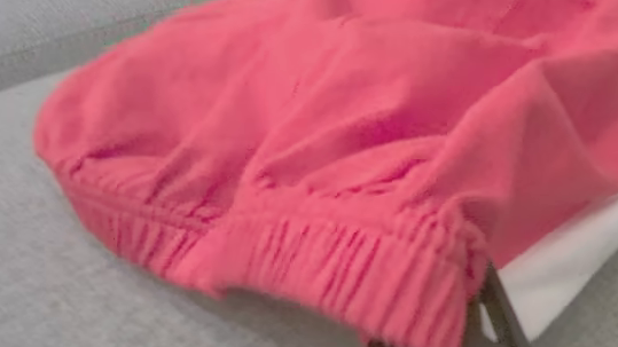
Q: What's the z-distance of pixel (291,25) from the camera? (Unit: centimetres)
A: Estimated at 20.4 centimetres.
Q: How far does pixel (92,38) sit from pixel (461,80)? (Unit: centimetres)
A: About 38.5 centimetres.
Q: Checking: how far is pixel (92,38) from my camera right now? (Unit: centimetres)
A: It's roughly 47.8 centimetres from the lens.
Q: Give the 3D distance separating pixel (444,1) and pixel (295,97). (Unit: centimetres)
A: Close to 10.5 centimetres.
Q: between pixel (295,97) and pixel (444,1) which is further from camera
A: pixel (444,1)
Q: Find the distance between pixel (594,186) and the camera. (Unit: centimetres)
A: That's 14.5 centimetres.
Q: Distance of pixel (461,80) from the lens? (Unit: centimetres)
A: Pixel (461,80) sits about 15.8 centimetres away.
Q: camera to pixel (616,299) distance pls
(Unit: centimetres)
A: 14.0 centimetres from the camera.
